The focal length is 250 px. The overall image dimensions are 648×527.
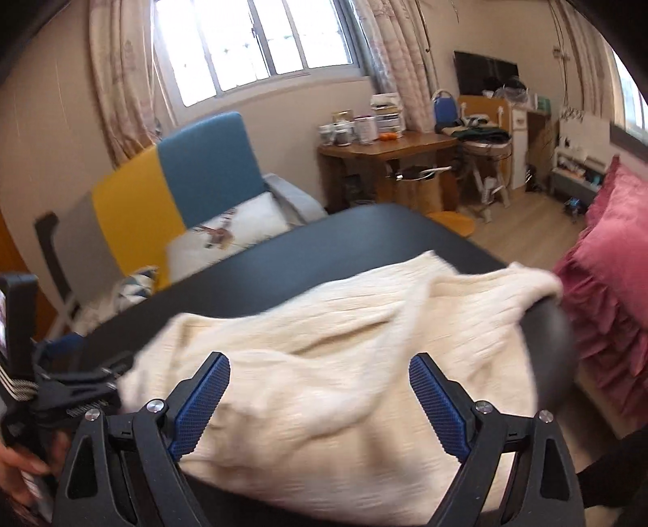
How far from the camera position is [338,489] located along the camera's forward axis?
5.66 inches

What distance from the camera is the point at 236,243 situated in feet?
2.572

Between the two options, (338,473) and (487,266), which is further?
(487,266)

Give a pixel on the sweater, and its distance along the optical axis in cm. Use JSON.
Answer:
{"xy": [324, 365], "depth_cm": 22.3}

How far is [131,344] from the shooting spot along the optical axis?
0.377m

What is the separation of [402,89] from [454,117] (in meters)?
0.520

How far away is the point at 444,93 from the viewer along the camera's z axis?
1.127 metres

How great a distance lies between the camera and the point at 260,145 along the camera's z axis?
3.723 feet

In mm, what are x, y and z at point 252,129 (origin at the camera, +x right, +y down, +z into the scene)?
(-337, -791, 1079)

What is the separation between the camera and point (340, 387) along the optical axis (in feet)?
0.621

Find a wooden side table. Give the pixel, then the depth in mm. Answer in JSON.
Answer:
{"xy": [389, 150], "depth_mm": 849}

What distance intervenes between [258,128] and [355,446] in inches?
53.12

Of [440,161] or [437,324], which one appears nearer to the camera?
[437,324]

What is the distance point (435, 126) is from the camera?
1.206 metres

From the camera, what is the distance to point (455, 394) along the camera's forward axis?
7.5 centimetres

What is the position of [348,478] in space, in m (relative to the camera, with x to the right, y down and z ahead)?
(0.024, 0.150, 0.149)

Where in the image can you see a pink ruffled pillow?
(608, 260)

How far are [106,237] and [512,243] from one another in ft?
6.678

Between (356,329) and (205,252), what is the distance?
684 mm
